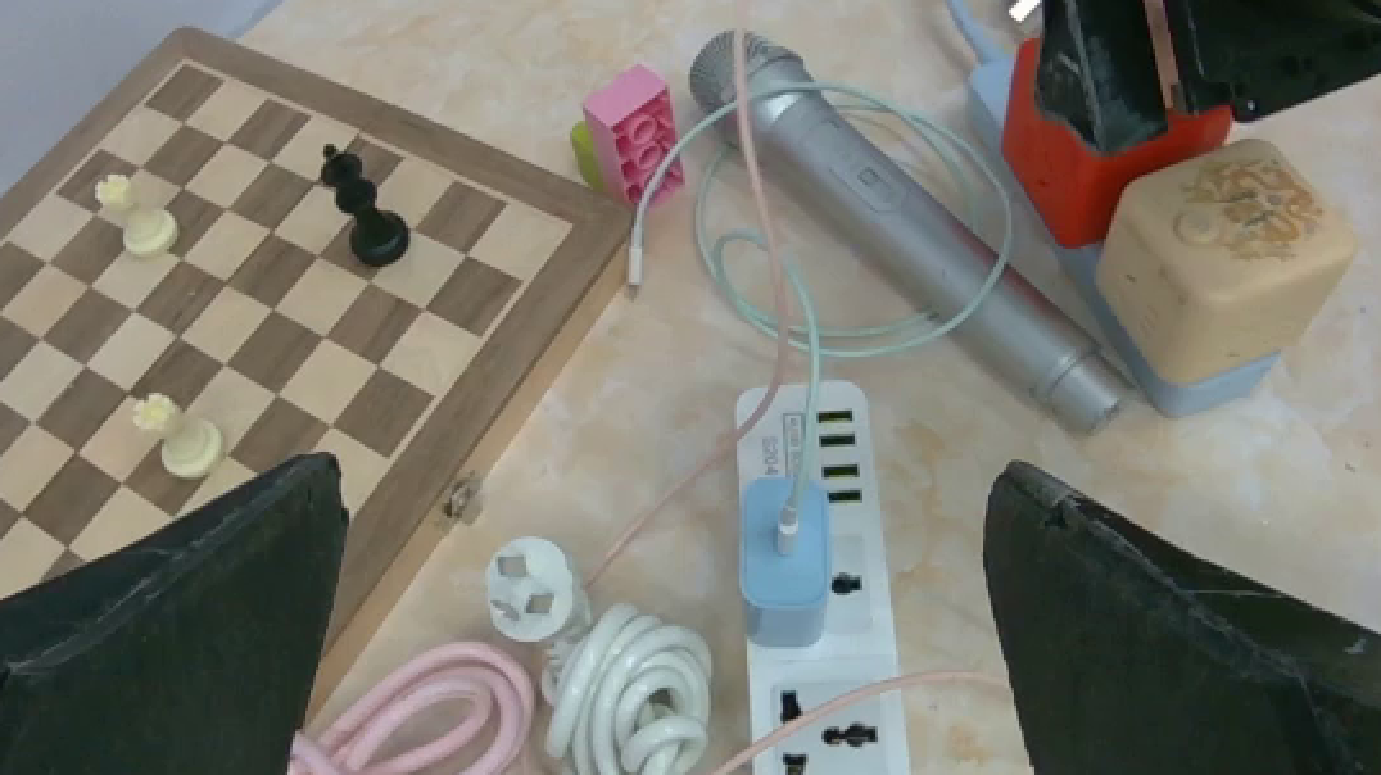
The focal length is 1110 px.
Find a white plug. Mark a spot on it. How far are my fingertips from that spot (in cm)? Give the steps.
Where the fingertips would meet: pixel (652, 491), depth ≈ 14.9 cm
White plug: pixel (532, 591), depth ≈ 36.8 cm
Forward = object depth − fingertip depth = 36.8 − 14.9 = 21.9 cm
Right of the fingertips ≈ -4.0 cm
Down from the fingertips ≈ 6.2 cm
Distance = √(forward² + right² + down²) = √(21.9² + (-4.0)² + 6.2²) = 23.1 cm
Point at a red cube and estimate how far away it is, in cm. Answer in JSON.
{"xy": [1089, 180], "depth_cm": 40.5}
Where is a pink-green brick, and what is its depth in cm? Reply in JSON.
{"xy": [630, 129], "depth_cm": 46.2}
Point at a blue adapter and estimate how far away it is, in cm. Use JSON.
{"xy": [789, 578], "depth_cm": 33.2}
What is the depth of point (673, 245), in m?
0.494
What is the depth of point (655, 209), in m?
0.506
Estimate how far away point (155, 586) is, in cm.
9.8
